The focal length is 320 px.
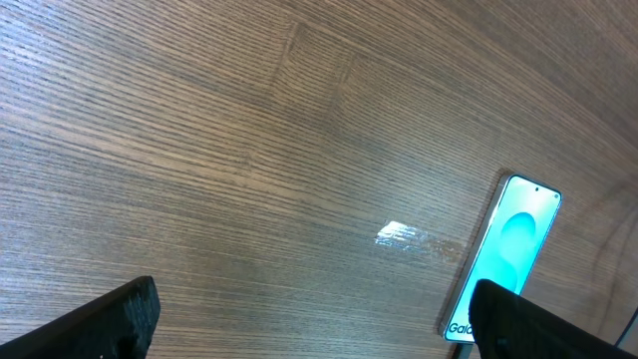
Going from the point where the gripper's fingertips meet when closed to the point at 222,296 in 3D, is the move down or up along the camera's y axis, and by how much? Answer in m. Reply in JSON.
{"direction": "down", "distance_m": 0.035}

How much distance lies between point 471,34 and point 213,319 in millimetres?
245

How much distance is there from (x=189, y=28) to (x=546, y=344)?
177mm

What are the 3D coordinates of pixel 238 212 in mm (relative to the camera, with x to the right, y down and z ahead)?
(-46, 18, 184)

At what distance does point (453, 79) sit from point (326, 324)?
7.40 inches

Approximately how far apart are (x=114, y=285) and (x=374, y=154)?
0.164 meters

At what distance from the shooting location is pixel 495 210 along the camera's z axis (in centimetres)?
25.2

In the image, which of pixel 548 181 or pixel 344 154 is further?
pixel 548 181

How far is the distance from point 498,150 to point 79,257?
0.277 meters

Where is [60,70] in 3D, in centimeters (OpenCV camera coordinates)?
(-11.4, -4.8, 14.1)

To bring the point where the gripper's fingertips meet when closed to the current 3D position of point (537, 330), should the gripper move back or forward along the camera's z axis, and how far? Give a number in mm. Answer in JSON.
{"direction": "back", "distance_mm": 27}

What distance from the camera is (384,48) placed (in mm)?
193

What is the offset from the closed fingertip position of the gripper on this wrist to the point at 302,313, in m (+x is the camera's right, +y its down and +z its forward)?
(-0.011, 0.055, 0.119)

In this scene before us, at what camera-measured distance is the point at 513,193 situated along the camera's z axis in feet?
0.825

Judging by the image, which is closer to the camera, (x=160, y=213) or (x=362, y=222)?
(x=160, y=213)

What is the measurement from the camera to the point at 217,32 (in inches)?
6.30

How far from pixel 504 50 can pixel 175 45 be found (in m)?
0.214

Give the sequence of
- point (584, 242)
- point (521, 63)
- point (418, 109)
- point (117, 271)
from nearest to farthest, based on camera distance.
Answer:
point (117, 271) → point (418, 109) → point (521, 63) → point (584, 242)

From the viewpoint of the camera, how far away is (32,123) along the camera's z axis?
0.463 feet

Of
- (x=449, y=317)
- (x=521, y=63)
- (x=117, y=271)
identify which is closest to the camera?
(x=117, y=271)

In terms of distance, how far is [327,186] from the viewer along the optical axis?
0.200m

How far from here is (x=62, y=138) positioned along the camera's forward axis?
0.480 ft

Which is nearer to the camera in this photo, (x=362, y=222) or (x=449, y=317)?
(x=362, y=222)

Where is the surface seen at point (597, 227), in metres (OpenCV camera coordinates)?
(0.275, 0.047, 0.317)

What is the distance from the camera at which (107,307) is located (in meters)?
0.072

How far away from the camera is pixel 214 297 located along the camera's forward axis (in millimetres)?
190

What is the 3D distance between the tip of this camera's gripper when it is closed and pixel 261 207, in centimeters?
10.0
